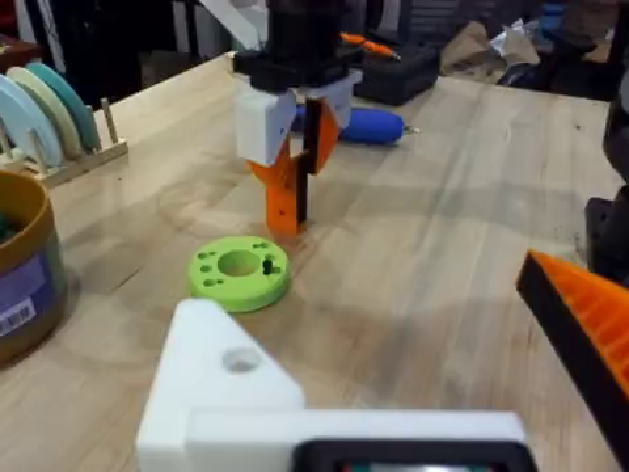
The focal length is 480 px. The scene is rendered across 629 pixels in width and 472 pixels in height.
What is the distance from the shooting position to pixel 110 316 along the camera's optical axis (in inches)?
15.24

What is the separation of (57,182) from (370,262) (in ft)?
1.247

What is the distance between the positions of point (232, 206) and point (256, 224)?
46mm

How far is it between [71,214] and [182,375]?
447mm

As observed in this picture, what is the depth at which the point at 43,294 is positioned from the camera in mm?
348

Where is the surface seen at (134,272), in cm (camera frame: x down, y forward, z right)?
(3.3, 43.4, -16.6)

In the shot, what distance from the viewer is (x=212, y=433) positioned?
105mm

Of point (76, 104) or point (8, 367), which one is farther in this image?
point (76, 104)

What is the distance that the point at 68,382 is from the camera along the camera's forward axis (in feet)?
1.098

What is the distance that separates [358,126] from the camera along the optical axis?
0.654 meters

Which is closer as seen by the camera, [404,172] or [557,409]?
[557,409]

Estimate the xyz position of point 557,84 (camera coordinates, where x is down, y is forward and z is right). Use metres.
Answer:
(-0.526, 1.688, 0.845)

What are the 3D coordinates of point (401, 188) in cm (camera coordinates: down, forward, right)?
(-5.7, 57.3, 10.4)

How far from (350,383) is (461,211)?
0.272 metres

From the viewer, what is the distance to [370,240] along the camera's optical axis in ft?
1.593

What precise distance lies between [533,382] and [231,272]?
0.260 m

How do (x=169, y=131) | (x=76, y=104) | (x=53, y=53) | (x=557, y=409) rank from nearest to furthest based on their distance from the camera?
1. (x=557, y=409)
2. (x=76, y=104)
3. (x=169, y=131)
4. (x=53, y=53)

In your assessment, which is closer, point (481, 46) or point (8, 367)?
point (8, 367)

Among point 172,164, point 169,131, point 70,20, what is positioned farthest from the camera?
point 70,20

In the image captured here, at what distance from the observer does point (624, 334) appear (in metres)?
0.172

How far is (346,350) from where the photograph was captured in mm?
367

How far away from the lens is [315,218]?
0.514 m

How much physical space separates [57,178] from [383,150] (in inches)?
16.29
